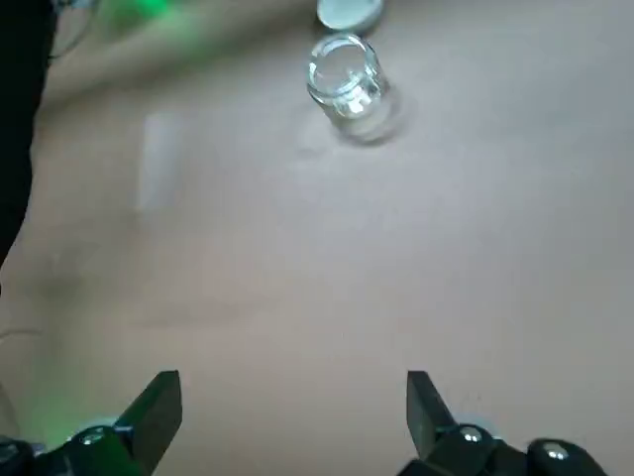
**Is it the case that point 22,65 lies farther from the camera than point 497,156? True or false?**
true

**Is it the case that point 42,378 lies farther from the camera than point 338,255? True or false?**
true

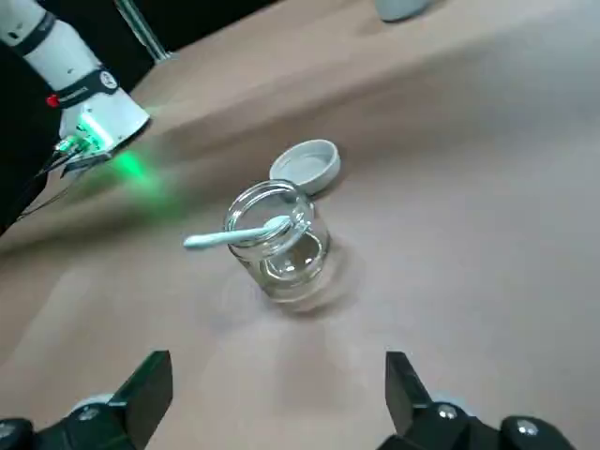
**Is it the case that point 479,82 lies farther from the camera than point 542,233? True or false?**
true

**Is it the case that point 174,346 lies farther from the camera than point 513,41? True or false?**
false

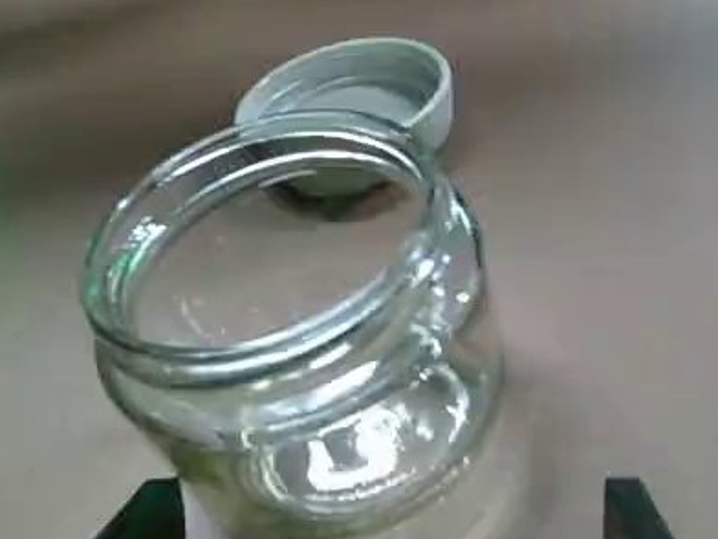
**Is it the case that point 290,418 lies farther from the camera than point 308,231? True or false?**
false

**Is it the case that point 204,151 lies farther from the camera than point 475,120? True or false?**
false

